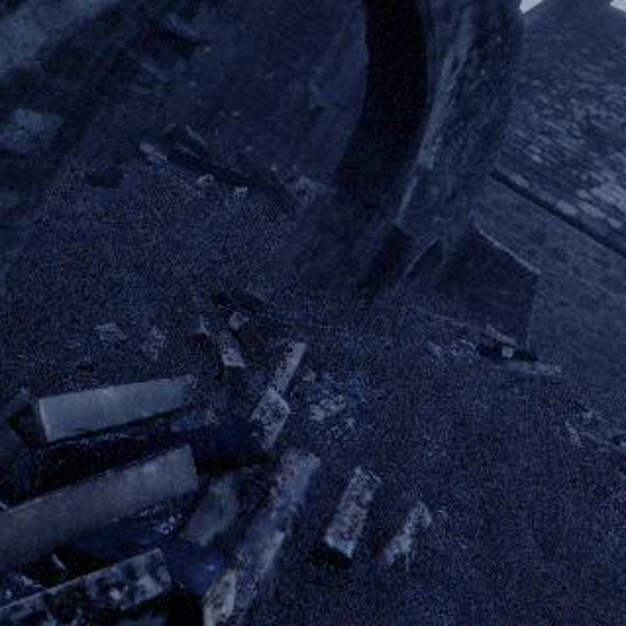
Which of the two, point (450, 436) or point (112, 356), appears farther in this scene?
point (450, 436)

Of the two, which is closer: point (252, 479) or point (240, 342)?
point (252, 479)

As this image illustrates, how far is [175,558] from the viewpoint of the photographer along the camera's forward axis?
9.68 ft

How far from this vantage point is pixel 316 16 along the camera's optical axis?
1052cm

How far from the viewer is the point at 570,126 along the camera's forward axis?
14.3 meters

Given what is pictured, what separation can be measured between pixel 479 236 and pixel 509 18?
5.19 m

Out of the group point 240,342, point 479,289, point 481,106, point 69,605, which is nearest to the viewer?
point 69,605

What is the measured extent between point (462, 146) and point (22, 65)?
6.33 metres

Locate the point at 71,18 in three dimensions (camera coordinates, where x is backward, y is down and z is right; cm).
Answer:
(-291, -145, -118)

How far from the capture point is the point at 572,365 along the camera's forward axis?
1217 cm

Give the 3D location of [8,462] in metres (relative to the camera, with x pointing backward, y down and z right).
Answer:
(-3.30, 0.67, -1.45)

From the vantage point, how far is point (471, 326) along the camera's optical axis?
10.2 m

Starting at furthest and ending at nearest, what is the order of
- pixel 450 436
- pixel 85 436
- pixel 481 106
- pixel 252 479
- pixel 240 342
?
pixel 481 106 > pixel 450 436 > pixel 240 342 > pixel 252 479 > pixel 85 436

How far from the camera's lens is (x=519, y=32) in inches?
281

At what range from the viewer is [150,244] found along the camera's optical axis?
6.37 meters

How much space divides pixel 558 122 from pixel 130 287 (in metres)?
12.5

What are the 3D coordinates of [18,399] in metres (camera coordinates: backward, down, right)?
(-3.43, 0.40, -1.49)

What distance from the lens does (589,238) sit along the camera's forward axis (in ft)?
42.3

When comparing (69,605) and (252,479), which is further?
(252,479)

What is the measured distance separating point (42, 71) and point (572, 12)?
60.4 ft

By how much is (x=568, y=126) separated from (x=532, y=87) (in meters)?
1.53

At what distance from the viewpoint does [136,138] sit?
7744mm

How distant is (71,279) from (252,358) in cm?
158
